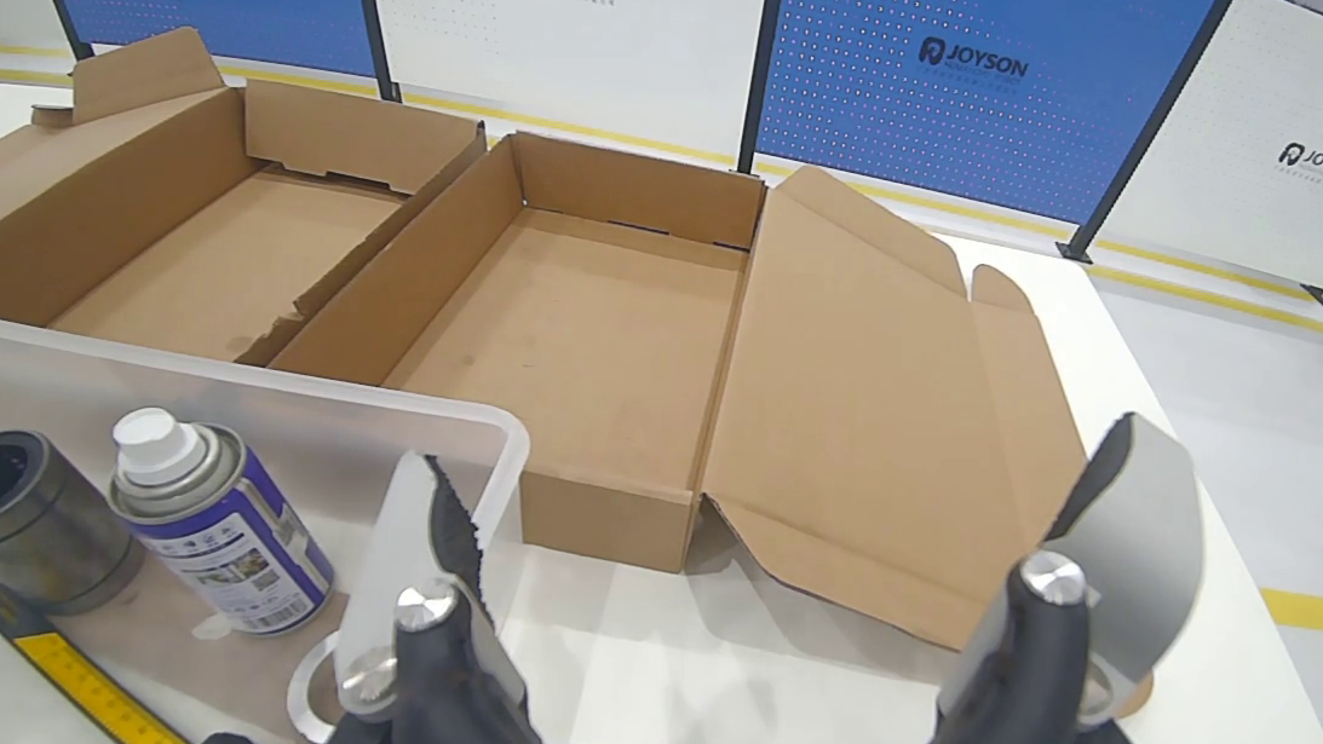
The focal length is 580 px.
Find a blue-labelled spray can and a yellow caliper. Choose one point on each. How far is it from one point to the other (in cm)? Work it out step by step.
Blue-labelled spray can: pixel (218, 520), depth ≈ 18.9 cm
Yellow caliper: pixel (128, 731), depth ≈ 20.2 cm
Offset in the image plane ≈ 10.3 cm
Depth offset = 20.2 − 18.9 = 1.3 cm
Straight-line distance = √(offset in the image plane² + depth offset²) = √(10.3² + 1.3²) = 10.4 cm
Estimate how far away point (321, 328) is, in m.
0.294
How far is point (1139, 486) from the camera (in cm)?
8.5
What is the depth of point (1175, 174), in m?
2.163
